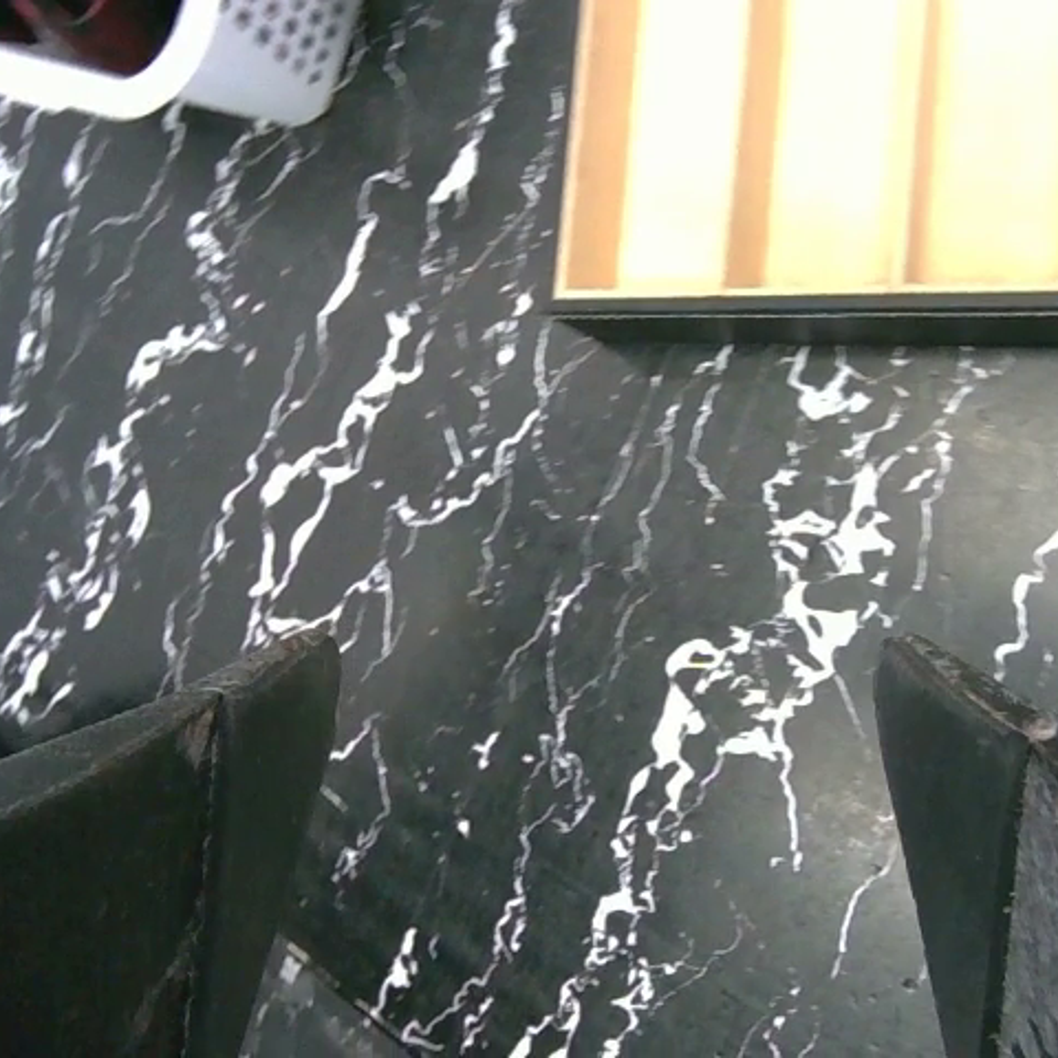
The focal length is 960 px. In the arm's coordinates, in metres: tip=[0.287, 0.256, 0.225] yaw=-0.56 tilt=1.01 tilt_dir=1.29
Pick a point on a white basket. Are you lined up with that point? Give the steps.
White basket: pixel (250, 56)
Where the gripper would land, going straight down: (857, 631)
Offset right in the image ≈ -0.215 m
Offset up in the image ≈ 0.224 m
Image right, in the arm's axes = (cos(yaw), sin(yaw)) = (cos(-0.56), sin(-0.56)) = (0.847, -0.531)
Image up, in the arm's axes = (-sin(yaw), cos(yaw)) = (0.531, 0.847)
Move = offset right × image right + offset up × image up = -0.215 × (0.847, -0.531) + 0.224 × (0.531, 0.847) = (-0.063, 0.304) m
Goal = tip + move = (0.287, 0.256) + (-0.063, 0.304) = (0.224, 0.560) m
Length of the move = √((-0.063)² + 0.304²) = 0.310 m
Lined up (within 0.02 m)? 0.310 ≥ 0.02, so no
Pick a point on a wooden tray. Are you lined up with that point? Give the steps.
Wooden tray: pixel (834, 166)
Where the gripper would land, going straight down: (857, 631)
Offset right in the image ≈ -0.001 m
Offset up in the image ≈ 0.167 m
Image right, in the arm's axes = (cos(yaw), sin(yaw)) = (cos(-0.56), sin(-0.56)) = (0.847, -0.531)
Image up, in the arm's axes = (-sin(yaw), cos(yaw)) = (0.531, 0.847)
Move = offset right × image right + offset up × image up = -0.001 × (0.847, -0.531) + 0.167 × (0.531, 0.847) = (0.088, 0.142) m
Goal = tip + move = (0.287, 0.256) + (0.088, 0.142) = (0.375, 0.398) m
Length of the move = √(0.088² + 0.142²) = 0.167 m
Lined up (within 0.02 m)? 0.167 ≥ 0.02, so no
